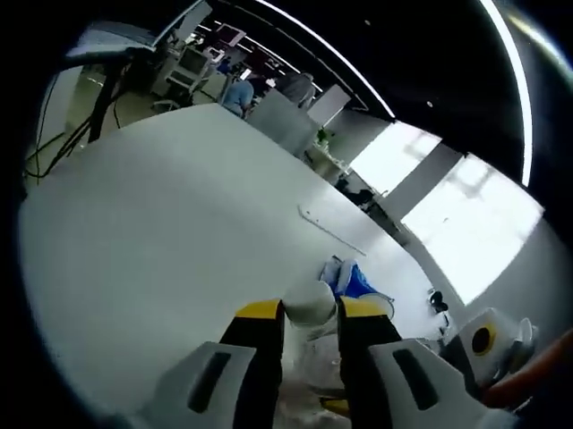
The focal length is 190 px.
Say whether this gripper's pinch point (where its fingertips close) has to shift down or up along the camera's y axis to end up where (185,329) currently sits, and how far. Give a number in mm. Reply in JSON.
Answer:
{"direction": "down", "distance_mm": 43}

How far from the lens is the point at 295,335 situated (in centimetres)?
19.6

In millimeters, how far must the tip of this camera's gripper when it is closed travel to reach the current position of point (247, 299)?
99

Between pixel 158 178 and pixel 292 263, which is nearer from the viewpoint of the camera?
pixel 158 178

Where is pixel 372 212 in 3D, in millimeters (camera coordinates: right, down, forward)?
(1098, -130, 2915)

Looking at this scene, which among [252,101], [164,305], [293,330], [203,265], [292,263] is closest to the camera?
[164,305]

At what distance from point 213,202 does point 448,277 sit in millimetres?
2622

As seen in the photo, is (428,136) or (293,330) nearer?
(293,330)

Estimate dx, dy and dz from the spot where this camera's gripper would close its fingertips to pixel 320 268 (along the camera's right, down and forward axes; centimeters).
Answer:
(3.2, 4.0, 22.4)

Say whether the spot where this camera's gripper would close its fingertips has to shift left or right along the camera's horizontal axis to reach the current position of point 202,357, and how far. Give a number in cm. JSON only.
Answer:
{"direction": "left", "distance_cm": 3.4}

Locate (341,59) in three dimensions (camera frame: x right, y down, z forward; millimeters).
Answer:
(739, -3225, 2720)

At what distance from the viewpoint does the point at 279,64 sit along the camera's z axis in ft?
7.546

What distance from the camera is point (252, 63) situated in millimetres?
2159

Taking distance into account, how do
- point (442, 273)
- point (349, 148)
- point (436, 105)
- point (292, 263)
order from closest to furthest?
point (292, 263)
point (442, 273)
point (436, 105)
point (349, 148)

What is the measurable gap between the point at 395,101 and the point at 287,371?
15.035 feet

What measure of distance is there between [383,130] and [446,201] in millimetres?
2614

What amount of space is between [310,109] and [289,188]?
522.2cm

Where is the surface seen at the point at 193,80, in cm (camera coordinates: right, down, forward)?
(-133.4, -168.1, 151.8)

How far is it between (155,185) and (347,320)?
10.47 inches

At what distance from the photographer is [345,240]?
56.4 centimetres

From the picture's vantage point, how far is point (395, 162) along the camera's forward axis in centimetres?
338.9

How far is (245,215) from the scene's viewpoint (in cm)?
30.3

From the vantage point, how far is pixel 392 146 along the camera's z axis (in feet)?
11.809

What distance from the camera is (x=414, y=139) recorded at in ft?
10.530

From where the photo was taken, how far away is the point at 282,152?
85.2 cm

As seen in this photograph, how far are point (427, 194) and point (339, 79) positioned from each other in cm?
381.6

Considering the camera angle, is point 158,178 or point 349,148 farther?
point 349,148
